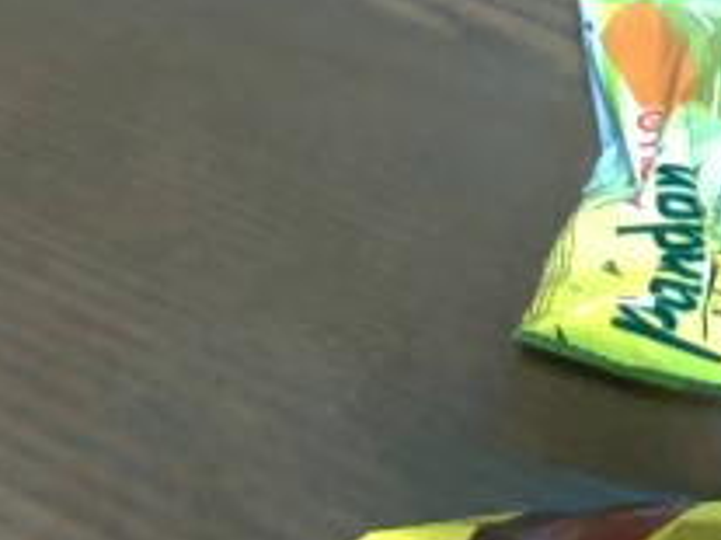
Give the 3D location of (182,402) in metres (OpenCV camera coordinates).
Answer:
(-0.036, 0.027, 0.236)

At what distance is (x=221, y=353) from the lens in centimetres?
24.3

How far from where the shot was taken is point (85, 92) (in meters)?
0.287

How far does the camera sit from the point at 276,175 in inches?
10.84

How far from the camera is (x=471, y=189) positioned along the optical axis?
0.278 metres

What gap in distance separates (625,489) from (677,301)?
4.1 cm

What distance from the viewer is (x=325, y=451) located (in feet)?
0.759

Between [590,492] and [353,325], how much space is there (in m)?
0.063

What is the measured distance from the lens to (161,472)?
0.741 feet

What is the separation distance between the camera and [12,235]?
0.258 m

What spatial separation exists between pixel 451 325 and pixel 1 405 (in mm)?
96

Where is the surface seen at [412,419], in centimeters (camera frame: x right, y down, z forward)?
(1.1, 3.1, 23.8)

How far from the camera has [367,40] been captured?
0.307 m

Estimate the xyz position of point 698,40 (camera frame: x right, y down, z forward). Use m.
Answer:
(0.081, -0.055, 0.266)

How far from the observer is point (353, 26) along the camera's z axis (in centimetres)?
31.1

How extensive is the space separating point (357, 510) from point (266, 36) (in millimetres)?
138

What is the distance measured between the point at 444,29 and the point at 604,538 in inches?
6.67

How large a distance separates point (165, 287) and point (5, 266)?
0.115 feet
